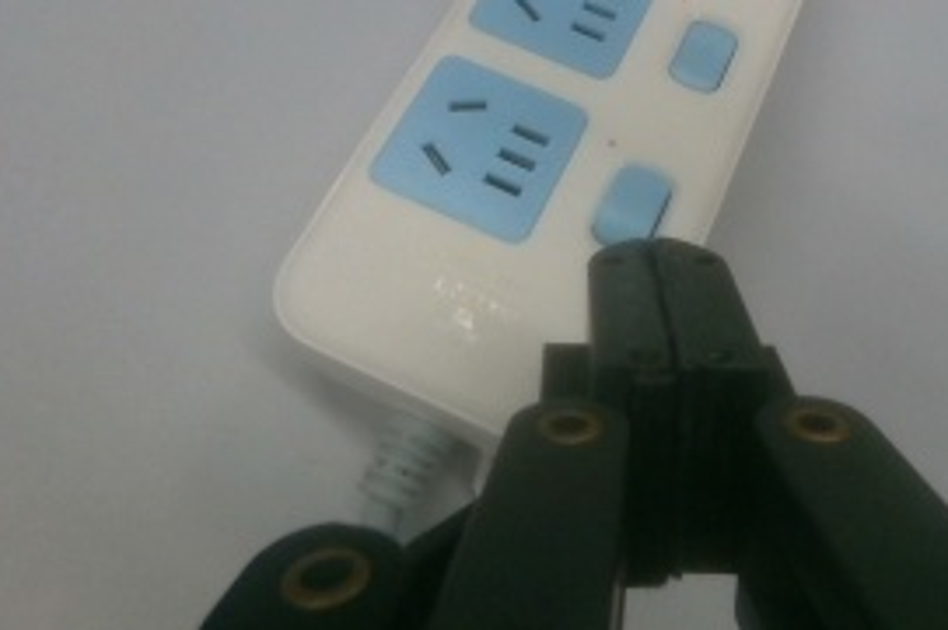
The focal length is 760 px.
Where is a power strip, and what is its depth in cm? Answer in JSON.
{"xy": [543, 131], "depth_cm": 15.6}
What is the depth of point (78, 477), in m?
0.15
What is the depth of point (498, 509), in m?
0.06
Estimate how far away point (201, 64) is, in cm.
18.8
